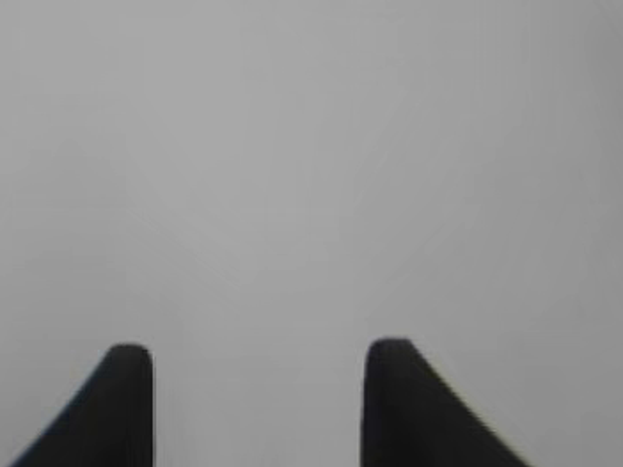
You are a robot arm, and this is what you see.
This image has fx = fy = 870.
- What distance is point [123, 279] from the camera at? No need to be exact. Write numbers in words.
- forty-one centimetres
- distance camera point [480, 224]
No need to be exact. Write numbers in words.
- forty-four centimetres
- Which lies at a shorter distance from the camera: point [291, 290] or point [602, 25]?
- point [291, 290]
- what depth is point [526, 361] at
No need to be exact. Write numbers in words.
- thirty-nine centimetres
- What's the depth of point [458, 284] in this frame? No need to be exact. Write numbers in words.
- forty-one centimetres
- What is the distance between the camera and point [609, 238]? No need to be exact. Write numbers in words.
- forty-three centimetres
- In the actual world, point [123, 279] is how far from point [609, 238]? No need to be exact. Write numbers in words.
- twenty-three centimetres
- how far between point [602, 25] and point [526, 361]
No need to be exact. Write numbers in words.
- twenty-four centimetres
